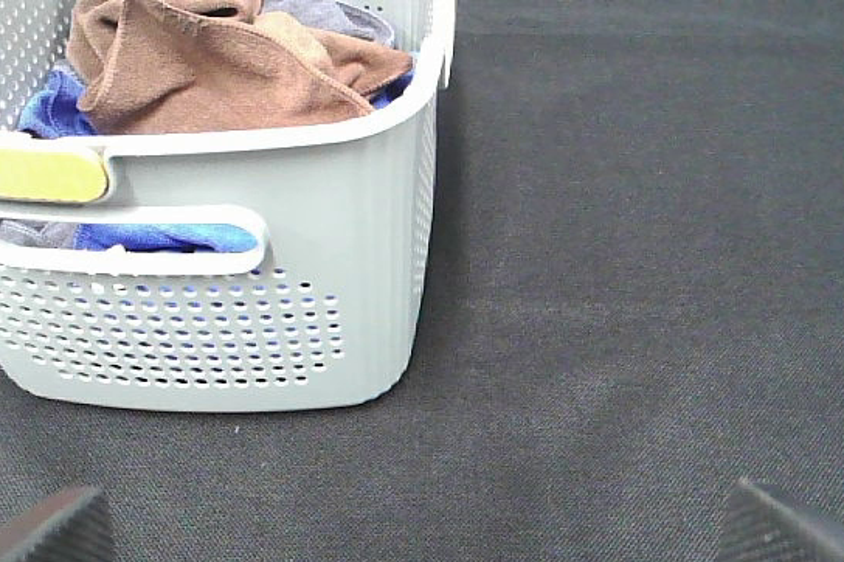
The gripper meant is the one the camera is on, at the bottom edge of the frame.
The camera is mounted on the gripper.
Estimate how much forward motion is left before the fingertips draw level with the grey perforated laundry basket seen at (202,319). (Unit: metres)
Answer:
Approximately 0.234 m.
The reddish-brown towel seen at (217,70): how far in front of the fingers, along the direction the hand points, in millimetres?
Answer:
Approximately 385 mm.
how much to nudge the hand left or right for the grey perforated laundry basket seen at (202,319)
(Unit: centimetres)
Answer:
Just about 9.6 cm to the left.
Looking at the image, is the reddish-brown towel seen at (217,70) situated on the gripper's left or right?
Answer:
Left, no doubt.
